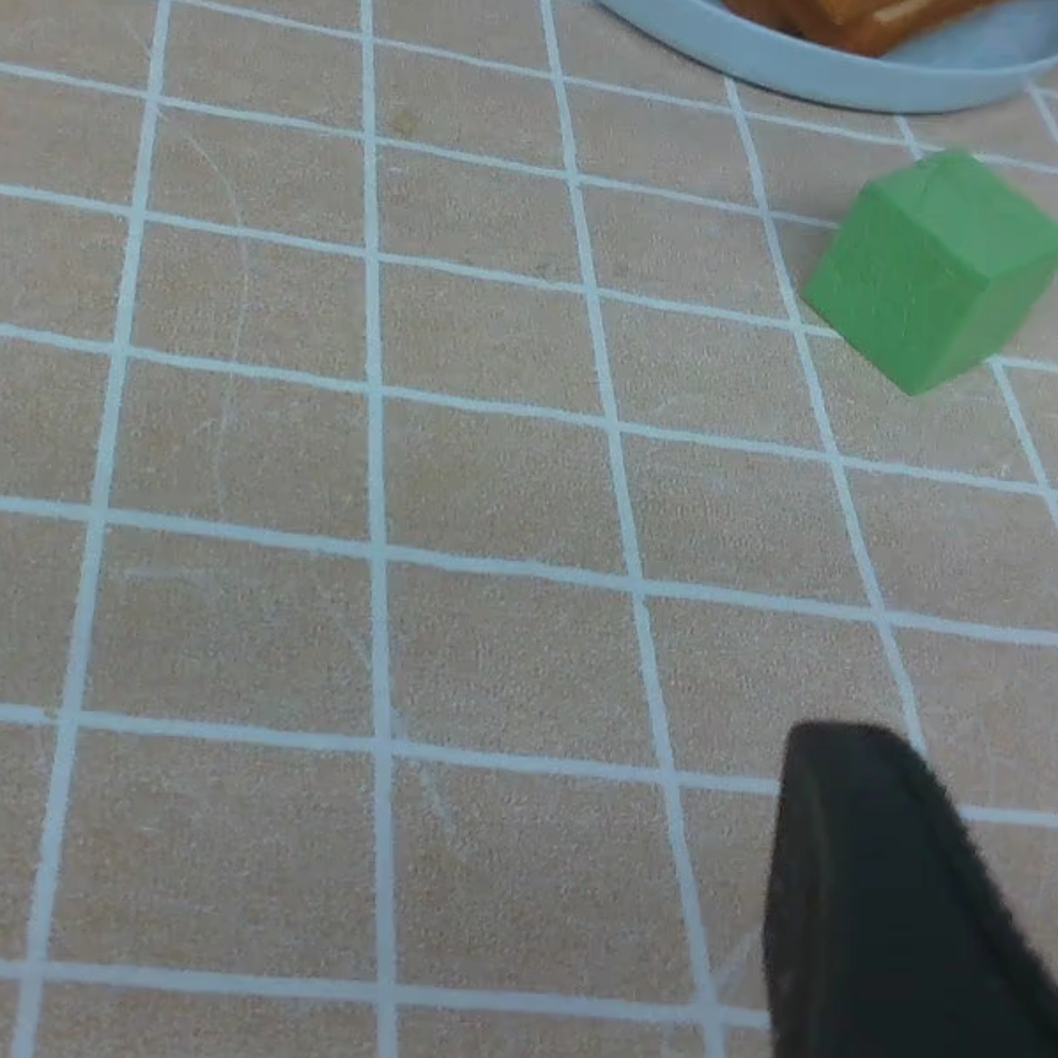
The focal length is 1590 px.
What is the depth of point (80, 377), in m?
0.28
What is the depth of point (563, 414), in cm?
31.0
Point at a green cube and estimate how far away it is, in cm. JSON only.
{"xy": [943, 255], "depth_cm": 32.5}
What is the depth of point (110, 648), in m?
0.25
